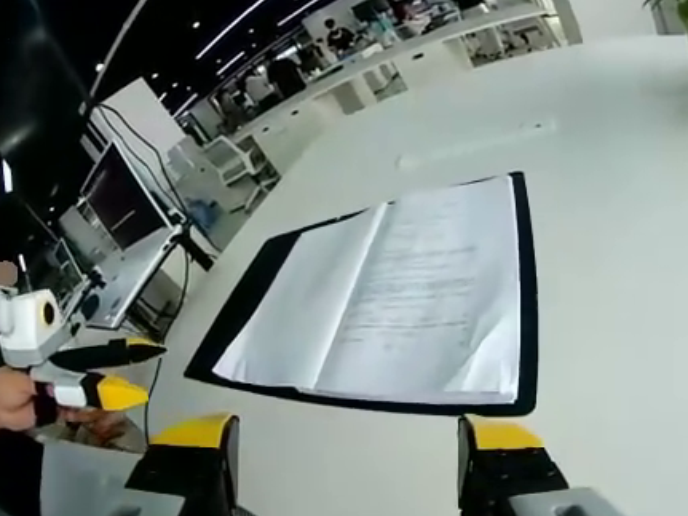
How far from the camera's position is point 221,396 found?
38.2cm

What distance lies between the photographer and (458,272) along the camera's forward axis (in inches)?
12.48

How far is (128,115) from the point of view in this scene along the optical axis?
3.62 m

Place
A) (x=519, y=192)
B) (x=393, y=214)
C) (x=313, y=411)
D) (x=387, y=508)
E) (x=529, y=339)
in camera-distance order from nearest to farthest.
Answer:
(x=387, y=508) → (x=529, y=339) → (x=313, y=411) → (x=519, y=192) → (x=393, y=214)

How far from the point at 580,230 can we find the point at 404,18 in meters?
4.46

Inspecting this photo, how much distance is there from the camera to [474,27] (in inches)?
70.95

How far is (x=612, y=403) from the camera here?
156 mm

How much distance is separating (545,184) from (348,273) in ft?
0.89

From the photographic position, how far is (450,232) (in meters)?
0.37

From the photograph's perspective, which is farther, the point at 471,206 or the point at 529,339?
the point at 471,206

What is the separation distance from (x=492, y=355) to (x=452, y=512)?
11.9 centimetres

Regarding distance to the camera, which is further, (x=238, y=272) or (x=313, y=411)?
(x=238, y=272)

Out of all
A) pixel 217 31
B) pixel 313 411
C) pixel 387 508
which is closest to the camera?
pixel 387 508

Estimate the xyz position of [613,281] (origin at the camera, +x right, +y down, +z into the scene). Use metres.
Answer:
(0.227, 0.017, 0.217)

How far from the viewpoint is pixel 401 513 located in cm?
18.2

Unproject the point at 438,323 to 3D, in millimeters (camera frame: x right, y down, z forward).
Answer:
(83, 57, 284)

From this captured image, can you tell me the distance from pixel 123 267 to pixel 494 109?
922mm

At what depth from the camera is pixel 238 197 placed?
351.1 cm

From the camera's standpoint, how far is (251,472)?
10.67 inches

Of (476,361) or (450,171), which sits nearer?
(476,361)

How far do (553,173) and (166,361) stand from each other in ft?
2.23

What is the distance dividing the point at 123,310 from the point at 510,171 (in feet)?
2.22

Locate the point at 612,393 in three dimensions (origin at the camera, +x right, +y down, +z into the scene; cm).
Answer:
(18.3, 8.9, 16.1)
